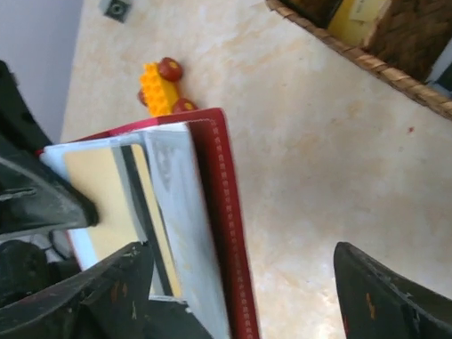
Q: Which way should I jog the tool to line it up with the wicker basket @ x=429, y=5, left or right?
Options: right | left
A: right
Q: Along the direction of approach, how far does the wicker basket lie ahead of the tips?
Options: 13.6 centimeters | 7.9 centimeters
A: 13.6 centimeters
